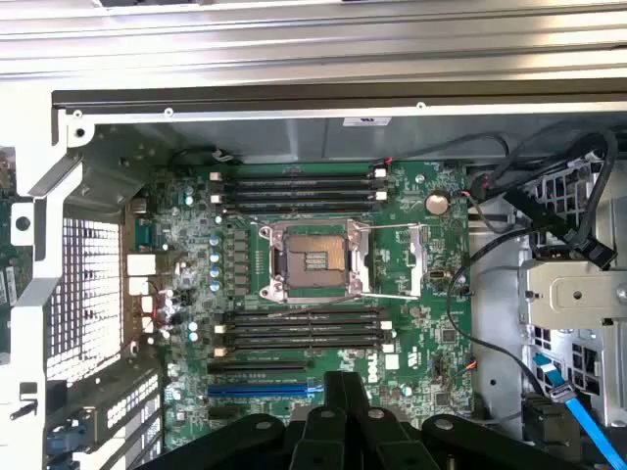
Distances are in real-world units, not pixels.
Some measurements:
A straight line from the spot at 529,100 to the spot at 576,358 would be 21.6 cm long.
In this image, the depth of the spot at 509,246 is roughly 36.7 cm.
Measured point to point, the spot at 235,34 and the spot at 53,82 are 19.0 cm apart.
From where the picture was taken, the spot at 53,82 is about 38.4 cm away.
